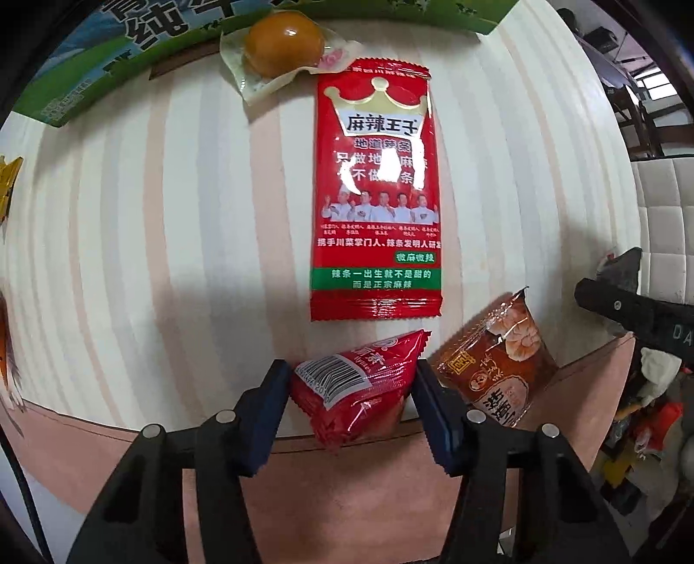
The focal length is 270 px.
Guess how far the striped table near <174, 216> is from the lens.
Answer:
8.1 cm.
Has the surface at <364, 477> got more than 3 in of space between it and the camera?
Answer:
Yes.
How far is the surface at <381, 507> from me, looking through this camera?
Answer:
10.3 cm.
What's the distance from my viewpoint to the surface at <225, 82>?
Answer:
7.4 cm.
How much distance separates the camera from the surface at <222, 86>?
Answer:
7.5 cm.
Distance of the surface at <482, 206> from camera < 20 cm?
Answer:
Yes.
